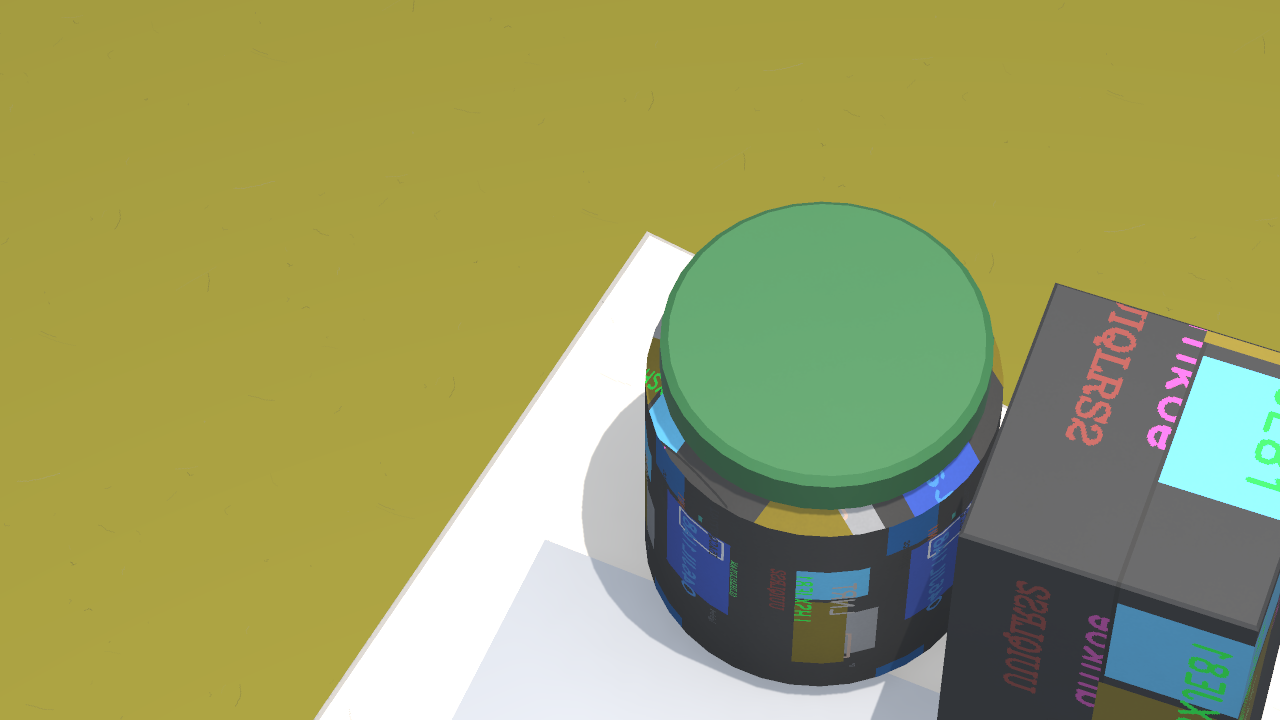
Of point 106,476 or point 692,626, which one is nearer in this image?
point 692,626

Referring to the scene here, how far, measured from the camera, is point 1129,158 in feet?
7.158

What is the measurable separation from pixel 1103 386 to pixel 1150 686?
6.8 cm

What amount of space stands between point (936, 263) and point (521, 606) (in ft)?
0.500

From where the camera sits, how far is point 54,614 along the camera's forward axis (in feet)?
6.762

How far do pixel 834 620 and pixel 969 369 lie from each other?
79 millimetres

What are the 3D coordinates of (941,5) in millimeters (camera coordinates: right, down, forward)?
(139, -164, 2225)

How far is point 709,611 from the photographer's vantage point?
1217 mm

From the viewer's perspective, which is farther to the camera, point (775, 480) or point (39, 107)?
point (39, 107)

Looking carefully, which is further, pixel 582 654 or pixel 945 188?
pixel 945 188

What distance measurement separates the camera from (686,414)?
3.802 ft

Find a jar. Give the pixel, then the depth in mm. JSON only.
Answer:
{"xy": [816, 441], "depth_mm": 1153}

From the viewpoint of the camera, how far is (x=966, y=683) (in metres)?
1.093

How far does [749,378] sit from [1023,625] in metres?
0.129

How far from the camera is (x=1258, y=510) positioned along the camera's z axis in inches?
40.98

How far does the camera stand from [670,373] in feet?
3.819

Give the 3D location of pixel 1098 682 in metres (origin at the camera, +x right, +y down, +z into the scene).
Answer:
(0.102, 0.072, 1.071)

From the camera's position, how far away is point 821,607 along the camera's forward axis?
119.4 centimetres
